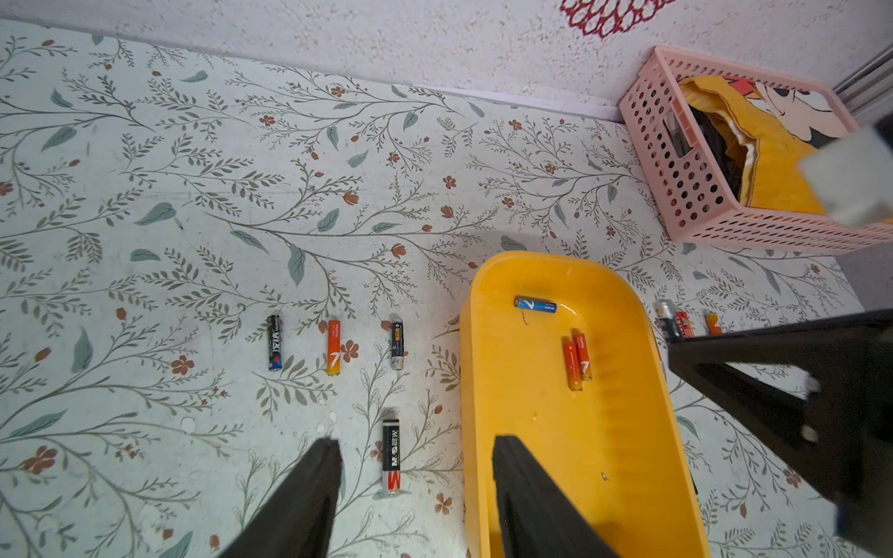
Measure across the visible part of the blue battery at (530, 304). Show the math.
True span ≈ 4.4 cm
Endpoints: (514, 302), (557, 308)
Apparent span = sqrt((557 - 514)^2 + (308 - 302)^2) = 43 px
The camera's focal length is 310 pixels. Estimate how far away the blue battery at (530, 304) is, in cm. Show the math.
Distance = focal length * true span / apparent span = 310 * 4.4 / 43 = 31.7 cm
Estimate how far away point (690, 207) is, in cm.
37.9
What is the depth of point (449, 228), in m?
0.341
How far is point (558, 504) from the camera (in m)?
0.064
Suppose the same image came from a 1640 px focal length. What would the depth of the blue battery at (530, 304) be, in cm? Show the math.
Distance = focal length * true span / apparent span = 1640 * 4.4 / 43 = 167.8 cm
